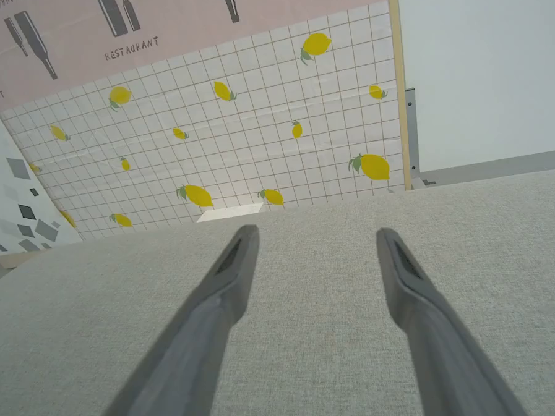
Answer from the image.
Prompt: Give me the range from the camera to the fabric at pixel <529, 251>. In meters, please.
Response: 0.232 meters

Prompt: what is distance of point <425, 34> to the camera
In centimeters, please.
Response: 83.6 centimeters

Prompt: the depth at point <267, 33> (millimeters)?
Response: 766 millimeters

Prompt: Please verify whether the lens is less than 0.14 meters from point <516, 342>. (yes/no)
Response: no

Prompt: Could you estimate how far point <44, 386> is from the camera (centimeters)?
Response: 26.4 centimeters

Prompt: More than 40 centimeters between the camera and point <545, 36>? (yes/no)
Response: yes

